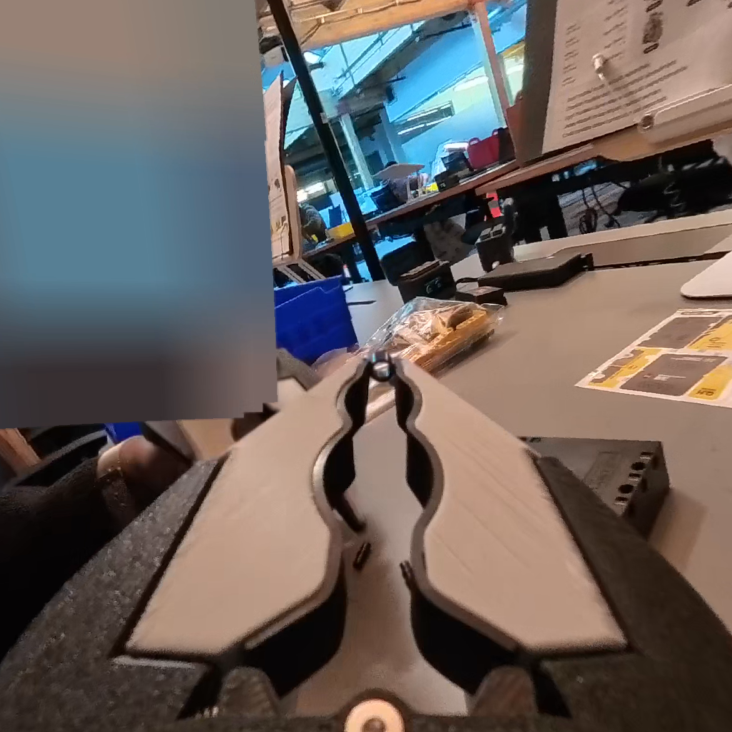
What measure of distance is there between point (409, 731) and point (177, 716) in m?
0.026

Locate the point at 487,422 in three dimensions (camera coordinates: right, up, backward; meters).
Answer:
(0.026, -0.013, -0.105)

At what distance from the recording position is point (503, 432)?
10.1 centimetres

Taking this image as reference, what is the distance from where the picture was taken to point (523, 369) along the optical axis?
0.410m

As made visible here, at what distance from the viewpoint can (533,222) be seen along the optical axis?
2.645 meters

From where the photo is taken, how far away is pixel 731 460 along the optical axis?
22.1cm

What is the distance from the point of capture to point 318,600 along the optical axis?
0.219ft

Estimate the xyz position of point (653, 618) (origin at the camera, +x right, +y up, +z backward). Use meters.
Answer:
(0.039, -0.034, -0.063)

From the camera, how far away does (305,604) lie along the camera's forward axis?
6.6cm

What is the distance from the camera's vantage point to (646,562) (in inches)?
2.79

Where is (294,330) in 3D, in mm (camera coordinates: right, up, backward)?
(-76, 34, -568)

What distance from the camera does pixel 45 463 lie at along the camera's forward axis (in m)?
0.979

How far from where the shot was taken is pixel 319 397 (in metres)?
0.114
